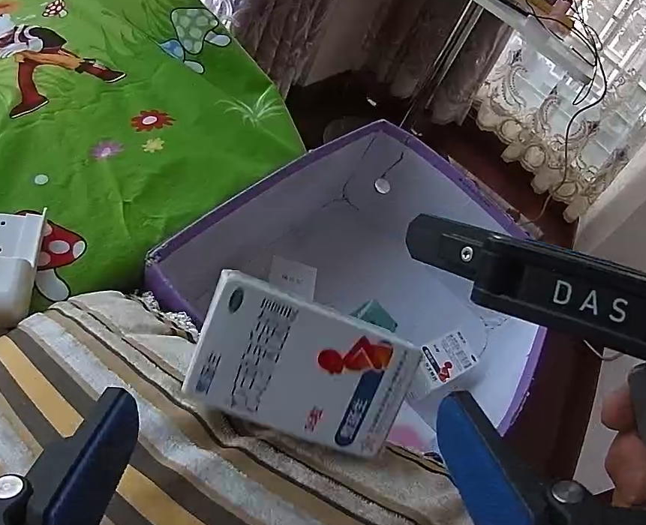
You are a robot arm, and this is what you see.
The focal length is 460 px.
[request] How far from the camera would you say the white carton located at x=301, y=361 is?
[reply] Close to 140 mm.
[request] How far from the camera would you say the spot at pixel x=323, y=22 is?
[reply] Close to 1233 mm.
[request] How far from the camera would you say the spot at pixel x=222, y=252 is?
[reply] Close to 343 mm.
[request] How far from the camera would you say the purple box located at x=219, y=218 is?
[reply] Close to 307 mm.
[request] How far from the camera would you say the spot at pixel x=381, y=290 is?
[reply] Close to 464 mm.
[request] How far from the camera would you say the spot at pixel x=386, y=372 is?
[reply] Close to 147 mm.
